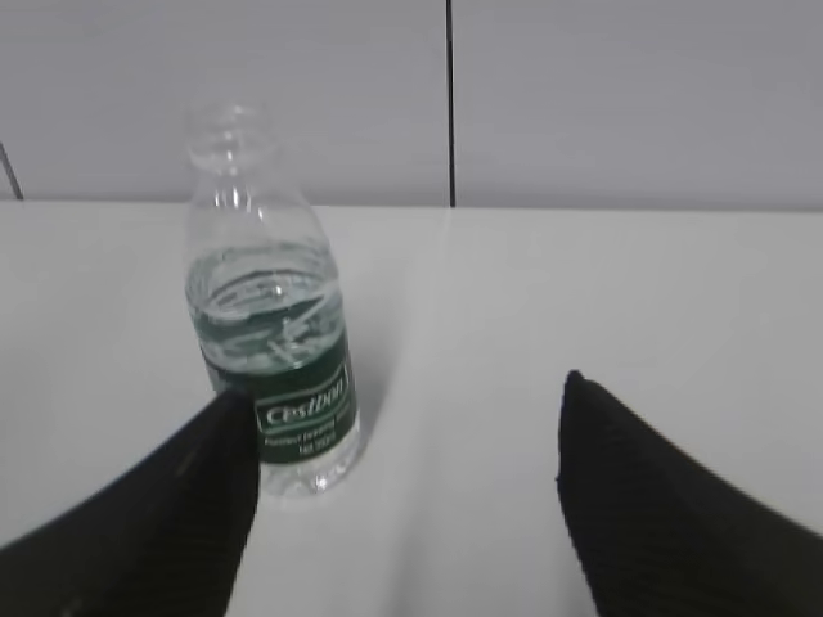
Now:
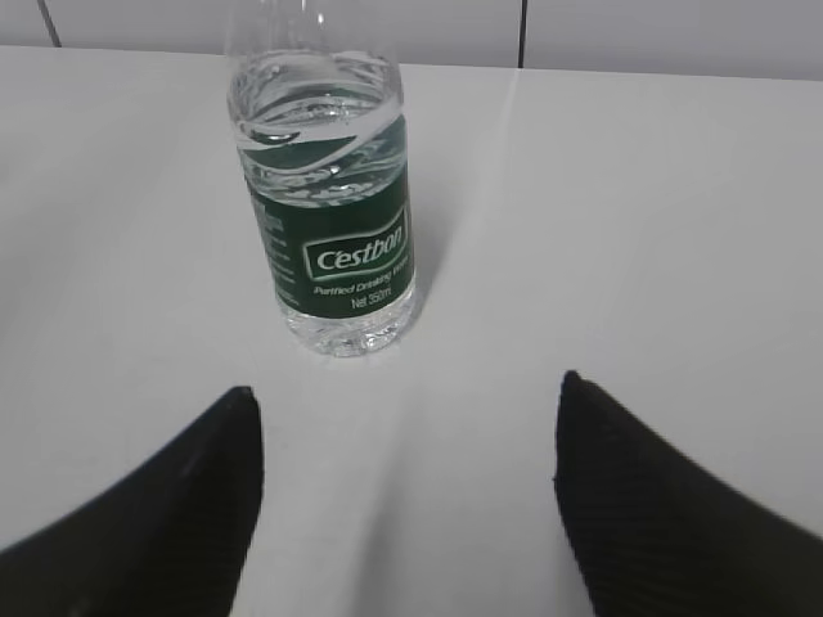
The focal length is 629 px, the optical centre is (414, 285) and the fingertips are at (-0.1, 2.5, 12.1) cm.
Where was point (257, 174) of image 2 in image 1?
[212, 347]
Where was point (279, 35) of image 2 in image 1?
[228, 231]
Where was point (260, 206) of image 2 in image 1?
[215, 374]
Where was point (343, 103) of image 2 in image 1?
[289, 281]
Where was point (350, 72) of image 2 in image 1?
[293, 255]
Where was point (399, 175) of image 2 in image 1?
[339, 337]
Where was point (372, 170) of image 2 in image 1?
[315, 336]
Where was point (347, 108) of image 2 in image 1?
[293, 286]
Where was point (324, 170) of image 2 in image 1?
[272, 340]
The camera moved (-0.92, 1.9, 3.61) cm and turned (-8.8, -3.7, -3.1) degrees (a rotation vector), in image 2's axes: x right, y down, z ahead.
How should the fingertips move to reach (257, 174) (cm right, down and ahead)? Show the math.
In image 1: (212, 347)
Lens distortion: small
Without the rotation = (212, 347) rotated by (8.8, 3.7, 3.1) degrees = (256, 240)
Parallax in y = 240 − 174 = 66 px
Pixels from centre = 240 − 285 = -45 px
Depth = (focal length × move down − pixels from centre × move ahead) / parallax = (629 × 1.9 − (-45) × 3.61) / 66 = (1195.1 − (-162.45)) / 66 = 1357.55 / 66 = 20.6 cm
Right of the camera = (x − centre x) × depth / focal length = (257 − 414) × 20.6 / 629 = -5.1 cm
Down from the camera = (y − centre y) × depth / focal length = (174 − 285) × 20.6 / 629 = -3.6 cm
From the fingertips = (right, down, depth) − fingertips = (-5.1, -3.6, 20.6) − (-0.1, 2.5, 12.1) = (-5.0, -6.1, 8.5) cm
Between the fingers? no
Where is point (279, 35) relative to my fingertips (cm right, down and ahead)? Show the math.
In image 1: (228, 231)
Lens distortion: small
Without the rotation = (228, 231) rotated by (8.8, 3.7, 3.1) degrees = (273, 124)
Parallax in y = 124 − 35 = 89 px
Pixels from centre = 124 − 285 = -161 px
Depth = (focal length × move down − pixels from centre × move ahead) / parallax = (629 × 1.9 − (-161) × 3.61) / 89 = (1195.1 − (-581.21)) / 89 = 1776.31 / 89 = 20.0 cm
Right of the camera = (x − centre x) × depth / focal length = (279 − 414) × 20.0 / 629 = -4.3 cm
Down from the camera = (y − centre y) × depth / focal length = (35 − 285) × 20.0 / 629 = -7.9 cm
From the fingertips = (right, down, depth) − fingertips = (-4.3, -7.9, 20.0) − (-0.1, 2.5, 12.1) = (-4.2, -10.4, 7.9) cm
Between the fingers? no
